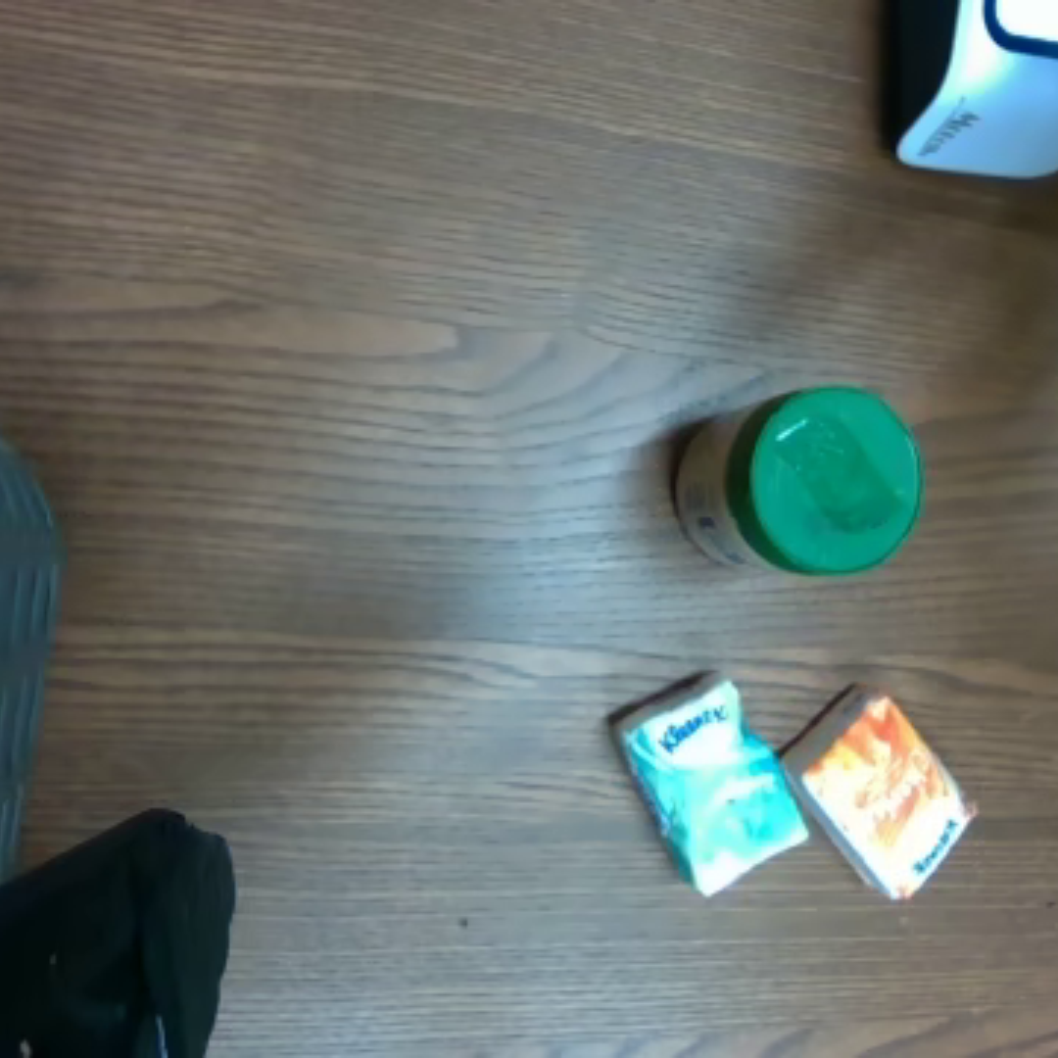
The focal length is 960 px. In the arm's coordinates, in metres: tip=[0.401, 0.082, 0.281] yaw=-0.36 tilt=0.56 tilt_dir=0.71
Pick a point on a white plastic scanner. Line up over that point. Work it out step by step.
White plastic scanner: at (1018, 83)
Where the gripper would land: (442, 634)
Error right in the image ≈ 0.215 m
Error up in the image ≈ 0.219 m
Image right, in the arm's axes = (cos(yaw), sin(yaw)) = (cos(-0.36), sin(-0.36)) = (0.936, -0.352)
Image up, in the arm's axes = (-sin(yaw), cos(yaw)) = (0.352, 0.936)
Move = error right × image right + error up × image up = 0.215 × (0.936, -0.352) + 0.219 × (0.352, 0.936) = (0.278, 0.129) m
Goal = tip + move = (0.401, 0.082) + (0.278, 0.129) = (0.679, 0.211) m
Distance to move = √(0.278² + 0.129²) = 0.306 m
Lined up already (within 0.02 m)? 0.306 ≥ 0.02, so no
